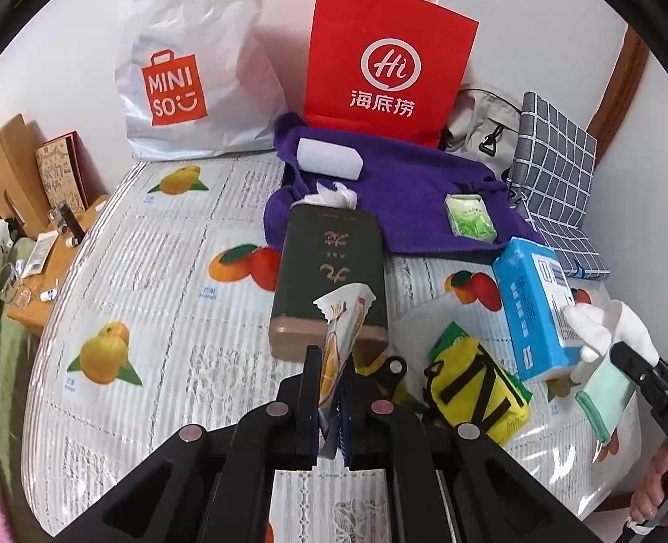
Prompt: Work out how far the spot at pixel (362, 276) is from the camera's viewpoint. Use inches.
Response: 7.9

Prompt: I want to know how far the snack packet seen at (343, 326) is from the spot at pixel (385, 456). Use inches.
Response: 2.1

Prompt: depth of the spot at pixel (385, 456)
Use inches.
Response: 2.3

